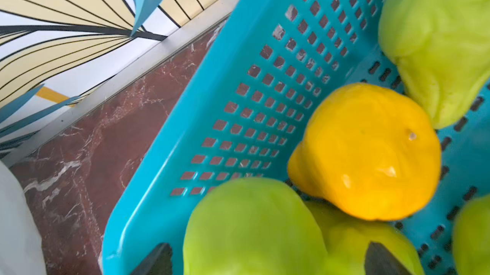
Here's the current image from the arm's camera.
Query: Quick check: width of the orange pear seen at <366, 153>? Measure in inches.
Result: Around 2.8 inches
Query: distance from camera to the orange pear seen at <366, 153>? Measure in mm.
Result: Around 124 millimeters
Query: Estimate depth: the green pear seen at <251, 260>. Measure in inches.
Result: Around 3.9 inches
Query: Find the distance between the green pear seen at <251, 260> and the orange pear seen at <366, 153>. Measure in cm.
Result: Around 6.8 centimeters
